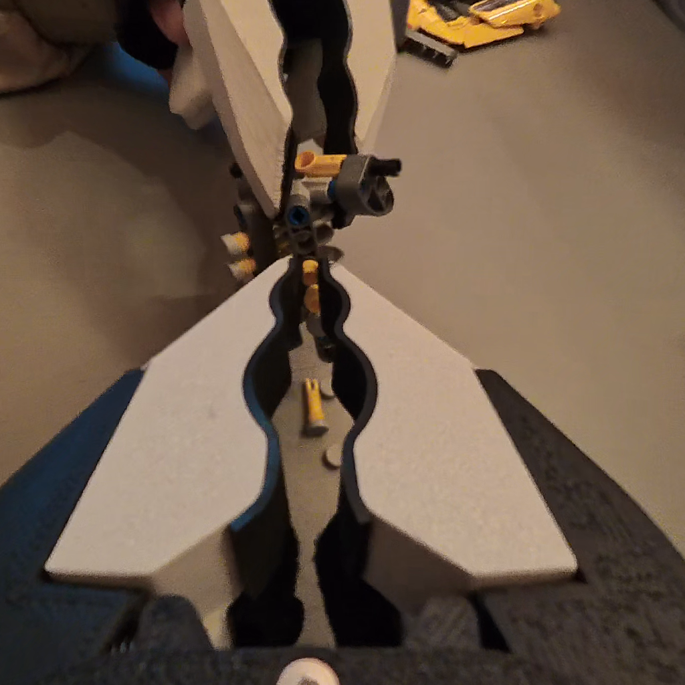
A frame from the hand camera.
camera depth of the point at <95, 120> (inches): 10.0
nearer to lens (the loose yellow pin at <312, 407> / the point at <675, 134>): loose yellow pin at <312, 407>
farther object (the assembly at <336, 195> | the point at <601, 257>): point at <601, 257>
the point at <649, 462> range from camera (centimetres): 22.4
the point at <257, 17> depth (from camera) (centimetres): 14.6
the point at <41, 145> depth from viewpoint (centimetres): 24.1
